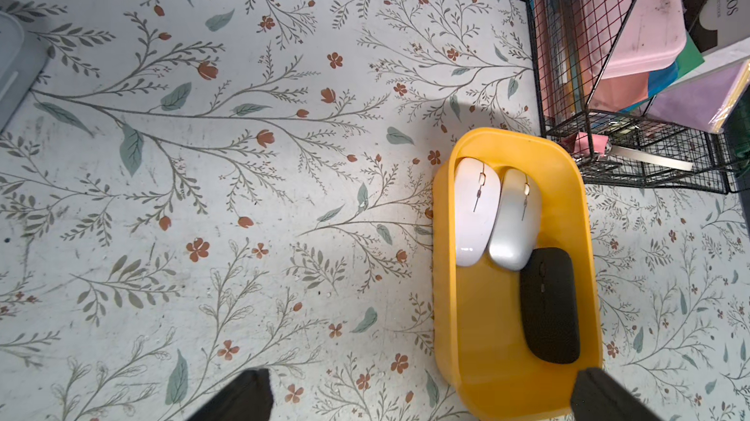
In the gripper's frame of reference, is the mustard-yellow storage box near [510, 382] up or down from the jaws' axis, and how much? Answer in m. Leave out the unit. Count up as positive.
-0.202
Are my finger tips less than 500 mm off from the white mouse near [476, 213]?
yes
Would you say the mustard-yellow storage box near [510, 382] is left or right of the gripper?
right
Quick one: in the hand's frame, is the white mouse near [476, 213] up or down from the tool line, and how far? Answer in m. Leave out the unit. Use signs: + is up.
-0.066
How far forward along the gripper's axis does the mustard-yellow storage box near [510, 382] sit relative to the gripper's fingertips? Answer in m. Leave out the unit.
0.146
